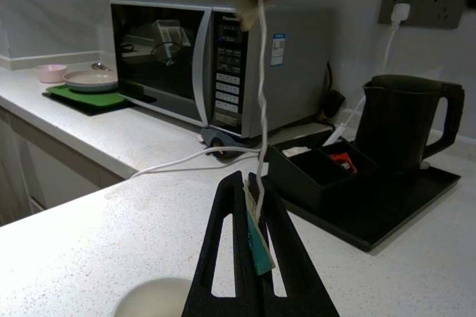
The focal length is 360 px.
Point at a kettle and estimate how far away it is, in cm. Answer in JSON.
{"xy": [399, 125], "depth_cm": 61.6}
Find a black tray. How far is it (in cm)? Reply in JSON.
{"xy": [375, 213], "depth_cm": 57.6}
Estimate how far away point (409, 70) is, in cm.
81.9
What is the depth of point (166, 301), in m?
0.314
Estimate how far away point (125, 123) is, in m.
0.919
